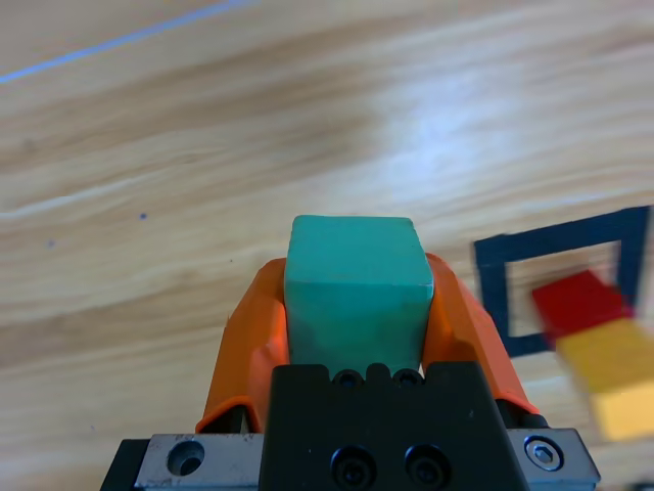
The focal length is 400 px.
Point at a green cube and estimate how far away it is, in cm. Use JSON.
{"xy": [358, 278], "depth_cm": 11.0}
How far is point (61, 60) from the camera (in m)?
0.20
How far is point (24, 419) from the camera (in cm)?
34.1
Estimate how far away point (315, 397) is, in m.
0.07
